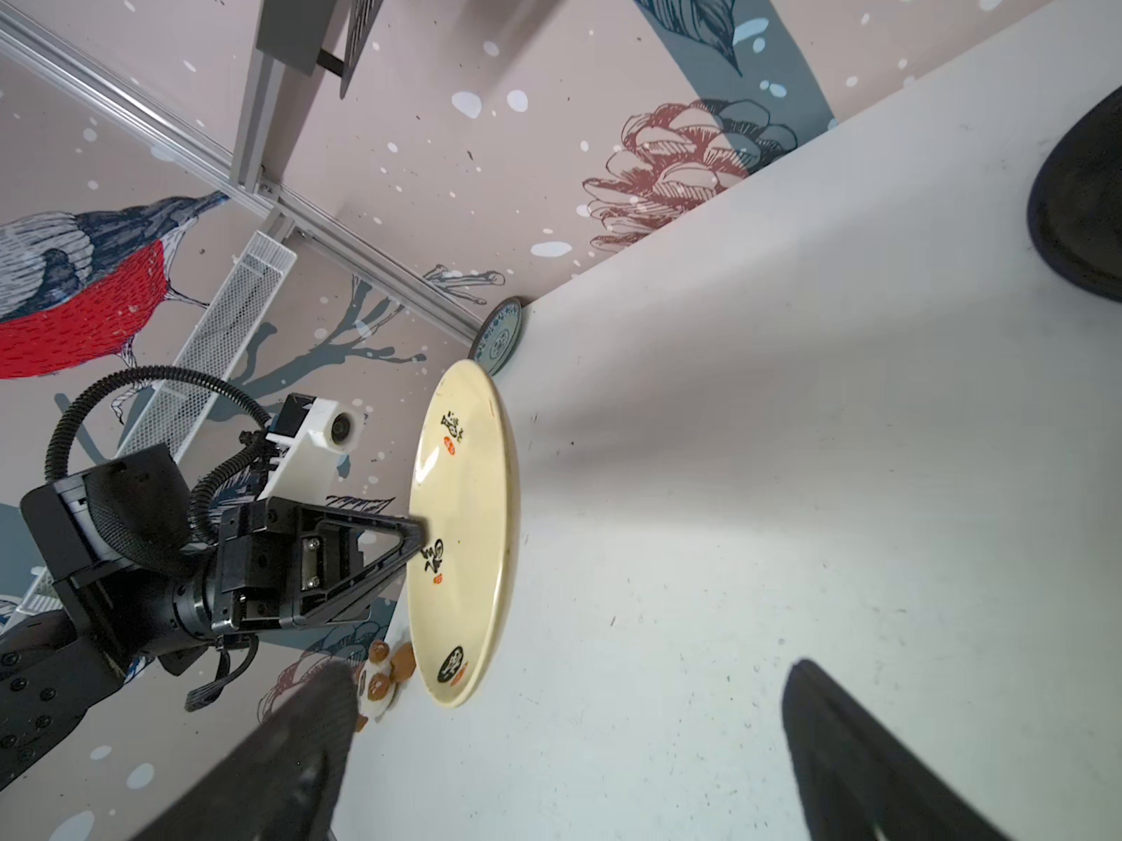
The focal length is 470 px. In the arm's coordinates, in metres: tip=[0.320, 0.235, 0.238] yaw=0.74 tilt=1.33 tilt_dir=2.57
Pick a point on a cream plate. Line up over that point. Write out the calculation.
Cream plate: at (462, 500)
Where the gripper would land: (938, 784)
Offset right in the picture ≈ -0.124 m
Offset up in the picture ≈ 0.117 m
Picture right, in the arm's axes = (cos(yaw), sin(yaw)) = (cos(0.74), sin(0.74)) = (0.738, 0.674)
Picture up, in the arm's axes = (-sin(yaw), cos(yaw)) = (-0.674, 0.738)
Move = offset right × picture right + offset up × picture up = -0.124 × (0.738, 0.674) + 0.117 × (-0.674, 0.738) = (-0.170, 0.003) m
New position = tip + move = (0.320, 0.235) + (-0.170, 0.003) = (0.150, 0.238) m
Distance to move = √((-0.170)² + 0.003²) = 0.170 m
Lined up to begin with (within 0.02 m)? 0.170 ≥ 0.02, so no
